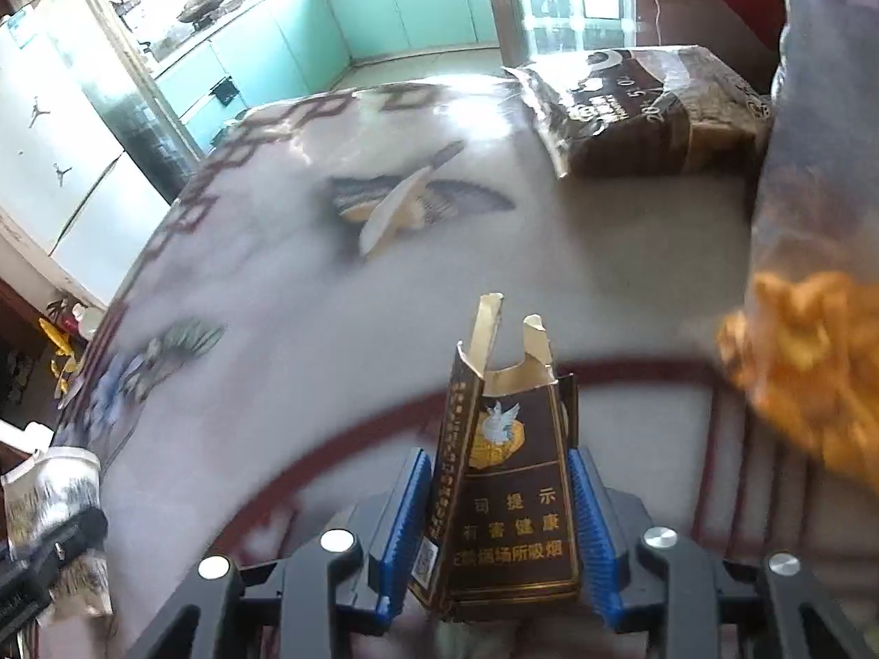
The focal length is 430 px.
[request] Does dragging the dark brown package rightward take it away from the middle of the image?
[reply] yes
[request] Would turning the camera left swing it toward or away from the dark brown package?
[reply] away from
